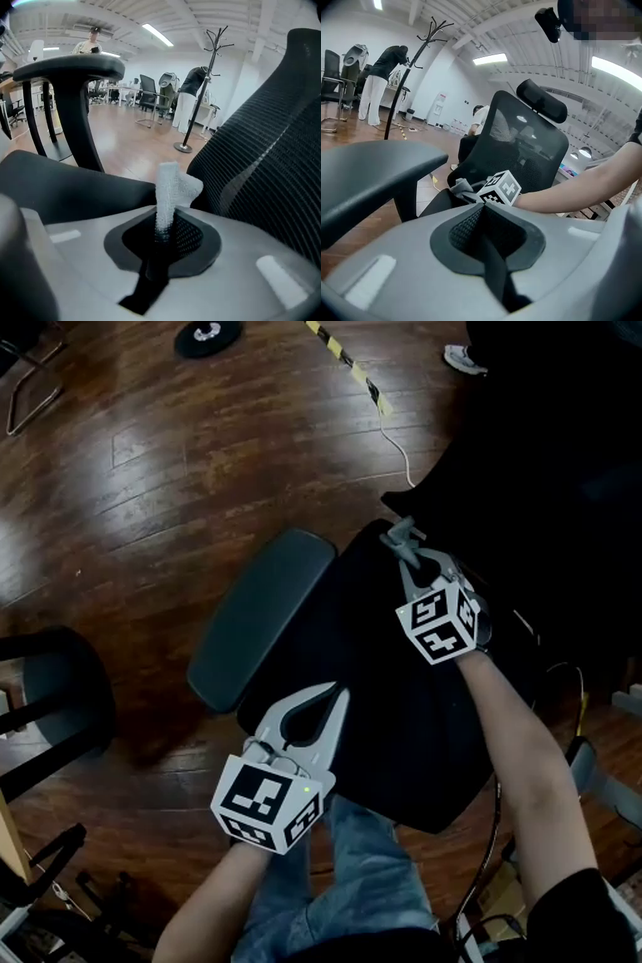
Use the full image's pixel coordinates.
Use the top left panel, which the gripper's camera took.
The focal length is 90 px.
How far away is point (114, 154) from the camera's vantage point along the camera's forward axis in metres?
0.980

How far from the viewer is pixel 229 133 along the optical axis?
0.291ft

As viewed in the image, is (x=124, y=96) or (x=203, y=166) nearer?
(x=203, y=166)

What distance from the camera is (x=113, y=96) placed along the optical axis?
346.4 centimetres

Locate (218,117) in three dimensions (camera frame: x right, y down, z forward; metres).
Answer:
(1.845, -1.382, 2.552)

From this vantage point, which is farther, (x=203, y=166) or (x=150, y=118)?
(x=150, y=118)

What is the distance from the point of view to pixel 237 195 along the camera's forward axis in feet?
0.238

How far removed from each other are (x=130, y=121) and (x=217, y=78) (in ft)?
9.468

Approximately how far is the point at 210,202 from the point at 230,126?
95 millimetres

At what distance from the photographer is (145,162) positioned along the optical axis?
3.221 ft

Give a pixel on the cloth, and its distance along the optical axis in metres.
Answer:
[171,187], 0.092 metres

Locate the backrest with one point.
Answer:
(281, 156)

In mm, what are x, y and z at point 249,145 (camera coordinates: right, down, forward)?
(84, -14, 67)

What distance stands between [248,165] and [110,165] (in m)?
0.948

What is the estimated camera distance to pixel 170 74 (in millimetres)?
1836

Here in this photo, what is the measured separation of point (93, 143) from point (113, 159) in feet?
2.693

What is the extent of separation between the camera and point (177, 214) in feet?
0.266

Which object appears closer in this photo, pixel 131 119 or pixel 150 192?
pixel 150 192

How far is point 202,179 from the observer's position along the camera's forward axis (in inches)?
4.81
